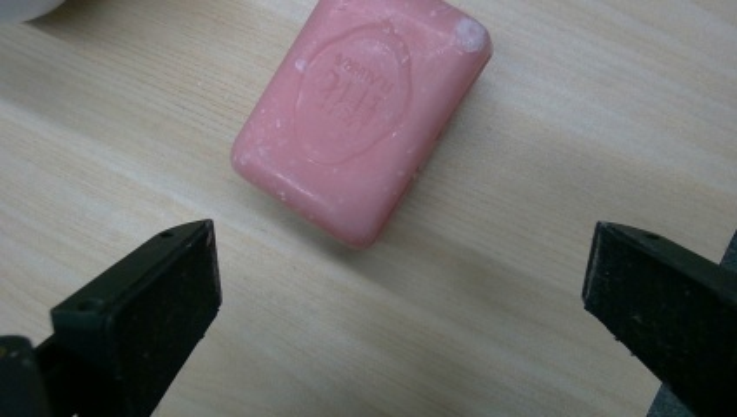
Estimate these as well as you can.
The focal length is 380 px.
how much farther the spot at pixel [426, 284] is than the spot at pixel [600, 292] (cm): 5.0
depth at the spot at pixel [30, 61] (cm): 15.5
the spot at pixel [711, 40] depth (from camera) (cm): 12.5
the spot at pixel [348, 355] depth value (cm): 13.8
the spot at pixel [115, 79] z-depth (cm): 15.0
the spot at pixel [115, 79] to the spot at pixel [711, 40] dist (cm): 21.7
